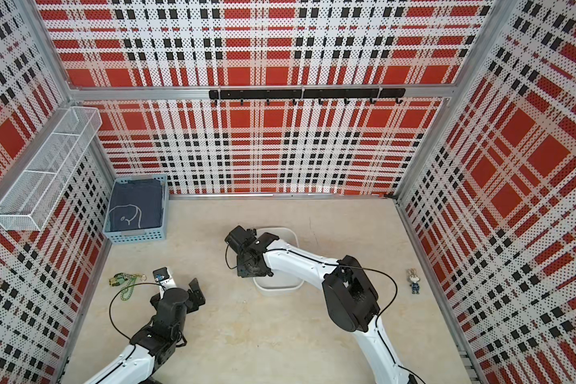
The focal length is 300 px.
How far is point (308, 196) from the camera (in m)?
1.31
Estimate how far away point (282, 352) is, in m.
0.85
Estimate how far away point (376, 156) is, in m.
1.15
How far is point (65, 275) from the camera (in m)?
0.92
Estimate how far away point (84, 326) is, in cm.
89.5
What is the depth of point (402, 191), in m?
1.22
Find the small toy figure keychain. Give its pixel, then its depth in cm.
(413, 278), 96.4 cm
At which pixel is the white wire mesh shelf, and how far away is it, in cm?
(30, 202), 70.2 cm
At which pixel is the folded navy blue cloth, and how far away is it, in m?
(135, 205), 1.096 m
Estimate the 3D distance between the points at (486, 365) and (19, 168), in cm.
134.2
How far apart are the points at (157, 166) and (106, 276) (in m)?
0.46
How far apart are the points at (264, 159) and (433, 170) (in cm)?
61.8
